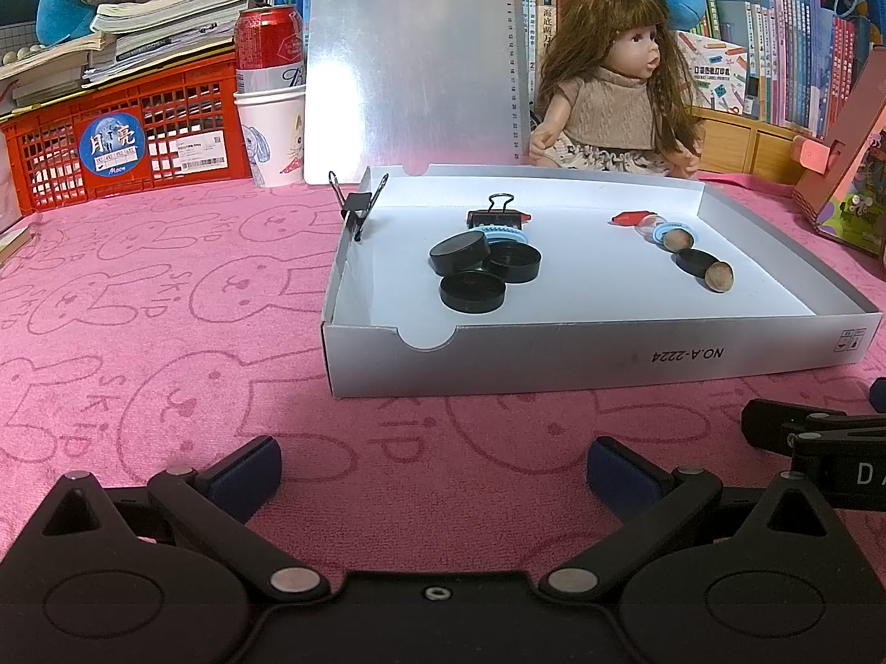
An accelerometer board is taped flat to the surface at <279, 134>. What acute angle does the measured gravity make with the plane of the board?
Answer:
~3 deg.
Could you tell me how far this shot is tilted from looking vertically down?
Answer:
~55 deg.
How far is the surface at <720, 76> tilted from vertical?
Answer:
~3 deg.
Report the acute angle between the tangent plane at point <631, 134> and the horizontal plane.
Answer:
~79 deg.
